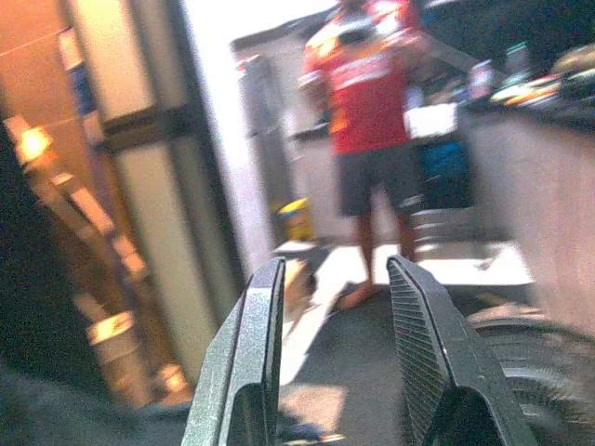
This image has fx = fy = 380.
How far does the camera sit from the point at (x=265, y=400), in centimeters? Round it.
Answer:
It's about 6 cm away.
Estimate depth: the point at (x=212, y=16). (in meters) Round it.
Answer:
Its depth is about 1.05 m.
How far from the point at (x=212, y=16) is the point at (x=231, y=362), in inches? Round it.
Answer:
About 46 in, straight-line.
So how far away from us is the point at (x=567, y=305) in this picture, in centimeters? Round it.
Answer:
It's roughly 96 cm from the lens.
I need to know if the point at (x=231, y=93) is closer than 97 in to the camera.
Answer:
yes
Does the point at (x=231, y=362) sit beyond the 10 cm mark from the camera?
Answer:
no
